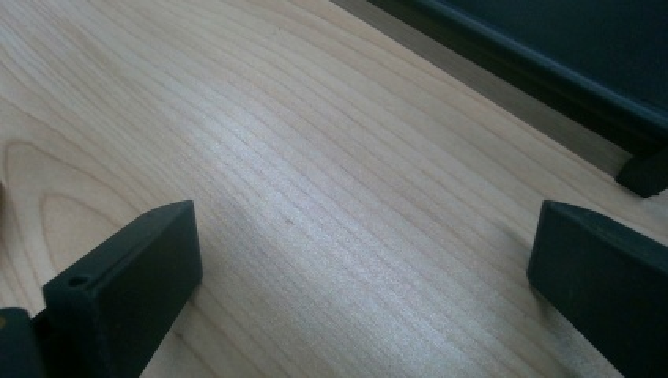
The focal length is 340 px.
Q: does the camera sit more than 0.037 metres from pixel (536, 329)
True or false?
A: true
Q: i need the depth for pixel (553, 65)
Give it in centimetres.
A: Depth: 8.3 centimetres.
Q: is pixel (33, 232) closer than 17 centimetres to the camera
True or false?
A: true
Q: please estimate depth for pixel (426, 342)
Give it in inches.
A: Around 2.7 inches.
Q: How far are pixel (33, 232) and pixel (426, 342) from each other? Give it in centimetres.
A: About 9.6 centimetres, straight-line.
